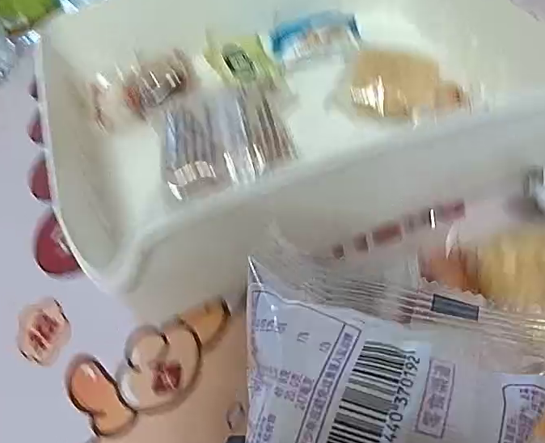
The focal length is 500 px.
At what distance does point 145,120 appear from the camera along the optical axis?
37.9cm

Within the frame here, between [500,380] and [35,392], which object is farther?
[35,392]

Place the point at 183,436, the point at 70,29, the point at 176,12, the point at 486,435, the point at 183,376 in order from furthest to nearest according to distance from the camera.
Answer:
the point at 176,12 > the point at 70,29 > the point at 183,376 > the point at 183,436 > the point at 486,435

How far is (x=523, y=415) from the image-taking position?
0.261 feet

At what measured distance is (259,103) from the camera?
1.019 ft

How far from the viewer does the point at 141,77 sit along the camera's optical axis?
38.6 centimetres

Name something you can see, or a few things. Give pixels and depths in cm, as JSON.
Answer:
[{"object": "barcode", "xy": [367, 406], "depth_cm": 8.7}, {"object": "white bin", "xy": [191, 238], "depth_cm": 22.0}]

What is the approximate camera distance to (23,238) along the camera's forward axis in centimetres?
32.4

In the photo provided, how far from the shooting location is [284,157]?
28.6 centimetres

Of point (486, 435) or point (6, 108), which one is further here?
point (6, 108)

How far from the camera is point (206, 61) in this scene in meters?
0.414

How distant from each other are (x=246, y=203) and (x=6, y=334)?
0.606 feet

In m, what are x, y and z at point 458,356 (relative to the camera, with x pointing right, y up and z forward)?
(0.036, -0.026, 0.089)

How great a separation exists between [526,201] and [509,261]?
0.082 m

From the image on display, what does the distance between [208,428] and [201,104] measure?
0.195m

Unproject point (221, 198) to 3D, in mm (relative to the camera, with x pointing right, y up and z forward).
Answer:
(-21, 10, 211)

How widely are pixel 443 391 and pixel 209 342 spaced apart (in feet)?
0.634

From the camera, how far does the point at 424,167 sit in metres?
0.261
